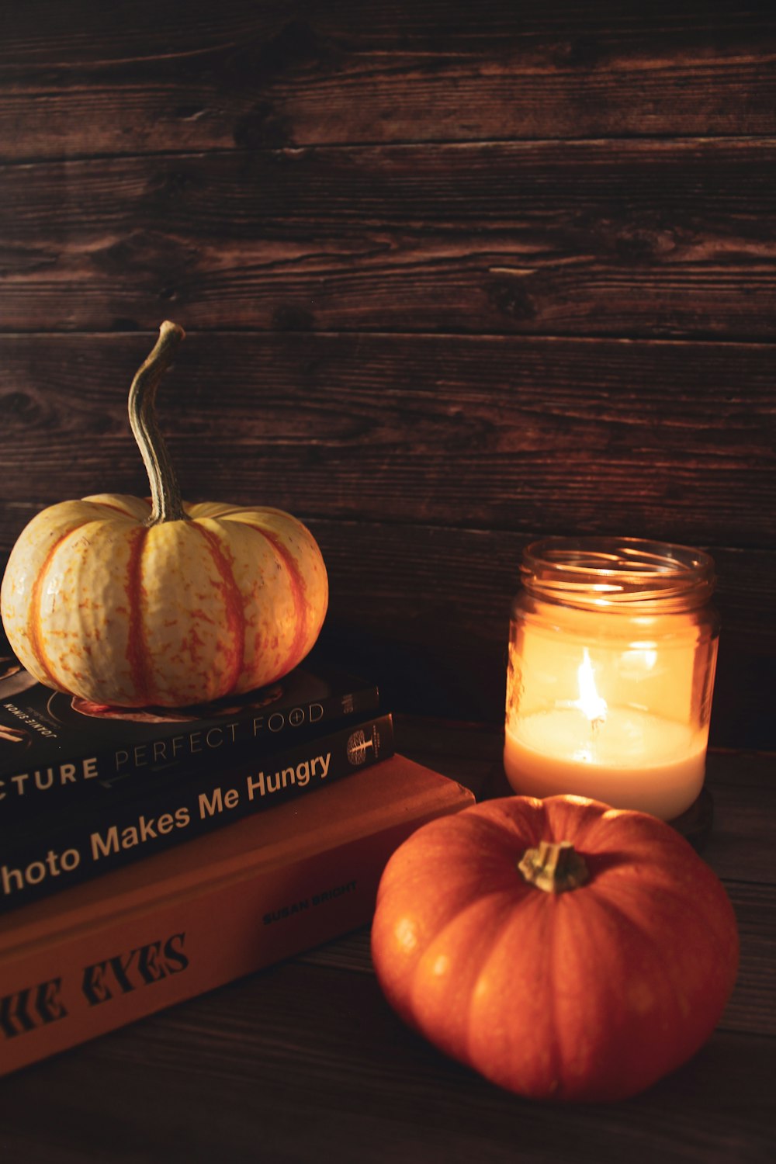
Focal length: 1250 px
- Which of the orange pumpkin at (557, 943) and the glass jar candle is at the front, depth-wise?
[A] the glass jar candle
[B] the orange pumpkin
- [B] the orange pumpkin
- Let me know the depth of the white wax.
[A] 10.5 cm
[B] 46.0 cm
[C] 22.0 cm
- [B] 46.0 cm
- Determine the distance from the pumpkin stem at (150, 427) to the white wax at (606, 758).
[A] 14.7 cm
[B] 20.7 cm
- [B] 20.7 cm
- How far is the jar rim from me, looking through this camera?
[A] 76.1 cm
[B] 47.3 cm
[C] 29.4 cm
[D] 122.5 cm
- [B] 47.3 cm
